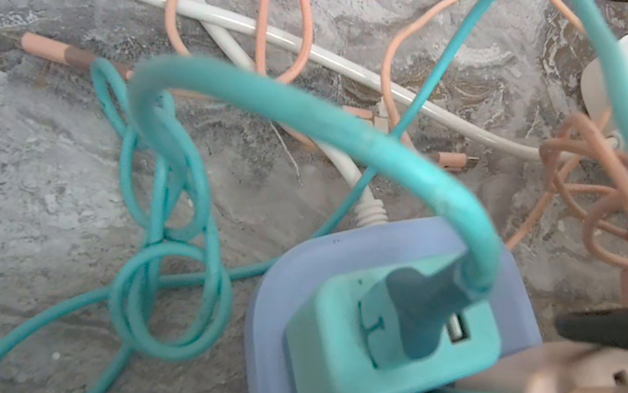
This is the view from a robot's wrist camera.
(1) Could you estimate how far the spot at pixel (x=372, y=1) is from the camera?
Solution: 8.7 inches.
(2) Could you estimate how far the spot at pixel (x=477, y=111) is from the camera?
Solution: 8.5 inches.
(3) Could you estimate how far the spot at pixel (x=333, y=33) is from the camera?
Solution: 8.3 inches.
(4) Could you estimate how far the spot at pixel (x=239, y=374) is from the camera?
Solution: 6.3 inches.
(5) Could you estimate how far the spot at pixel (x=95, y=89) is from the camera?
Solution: 7.0 inches.
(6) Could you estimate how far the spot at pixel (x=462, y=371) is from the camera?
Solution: 3.7 inches.
